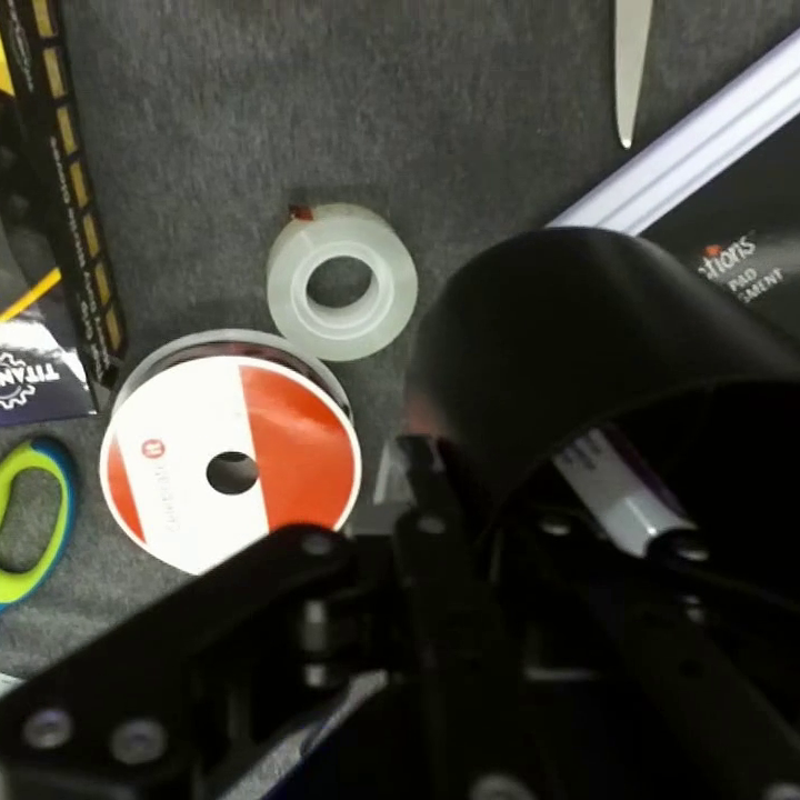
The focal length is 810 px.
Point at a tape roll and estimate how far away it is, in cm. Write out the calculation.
Position in the image: (341, 231)
Edge pixels: (342, 203), (342, 360)
Apparent size = 360 - 203 = 157 px
Real size ≈ 5.7 cm
Depth = focal length · real size / apparent size = 810 · 5.7 / 157 = 29.4 cm
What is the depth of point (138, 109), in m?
0.282
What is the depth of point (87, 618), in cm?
38.3
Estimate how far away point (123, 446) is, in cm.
31.3
